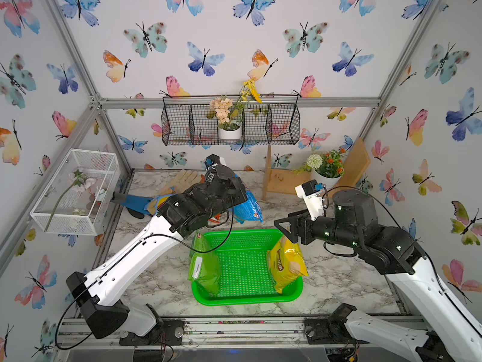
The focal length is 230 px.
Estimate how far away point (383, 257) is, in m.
0.409
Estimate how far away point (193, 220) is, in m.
0.447
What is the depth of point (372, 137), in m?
1.067
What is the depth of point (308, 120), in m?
1.049
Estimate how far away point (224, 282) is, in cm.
85.9
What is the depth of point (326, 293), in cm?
84.0
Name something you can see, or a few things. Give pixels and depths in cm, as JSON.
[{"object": "white pot beige flowers", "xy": [227, 129], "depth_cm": 93.3}, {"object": "pink artificial flower stem", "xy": [80, 182], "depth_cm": 75.8}, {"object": "white wire mesh box", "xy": [78, 201], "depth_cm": 72.7}]
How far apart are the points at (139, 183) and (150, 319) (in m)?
0.728
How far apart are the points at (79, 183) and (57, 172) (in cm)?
8.5
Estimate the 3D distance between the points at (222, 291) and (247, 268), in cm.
12.8
